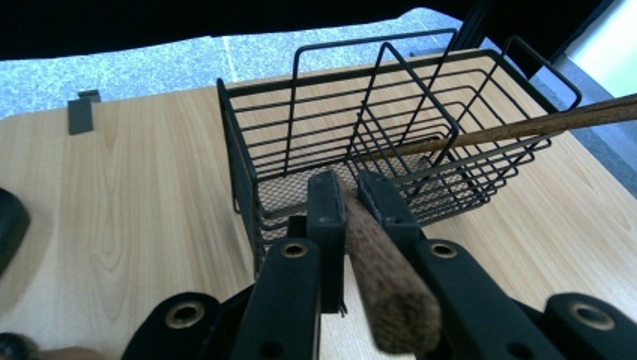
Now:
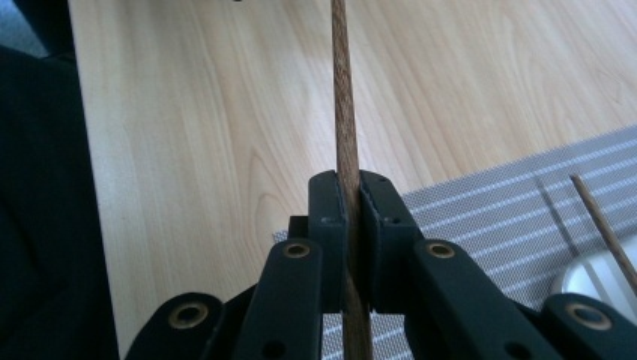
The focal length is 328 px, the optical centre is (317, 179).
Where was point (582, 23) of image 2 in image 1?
out of view
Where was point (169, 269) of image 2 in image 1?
out of view
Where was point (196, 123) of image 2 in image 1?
out of view
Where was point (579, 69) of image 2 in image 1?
out of view
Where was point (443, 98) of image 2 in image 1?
out of view
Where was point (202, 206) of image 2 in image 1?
out of view
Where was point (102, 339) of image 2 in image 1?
out of view
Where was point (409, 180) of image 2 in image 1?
out of view
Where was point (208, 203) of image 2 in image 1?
out of view
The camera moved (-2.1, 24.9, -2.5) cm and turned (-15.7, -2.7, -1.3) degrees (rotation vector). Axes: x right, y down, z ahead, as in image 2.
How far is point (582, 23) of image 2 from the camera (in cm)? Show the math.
In image 1: out of view, so can't triangulate
Estimated depth ≈ 27.8 cm
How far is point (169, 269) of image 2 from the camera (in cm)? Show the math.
In image 1: out of view, so can't triangulate
Estimated depth ≈ 18.9 cm
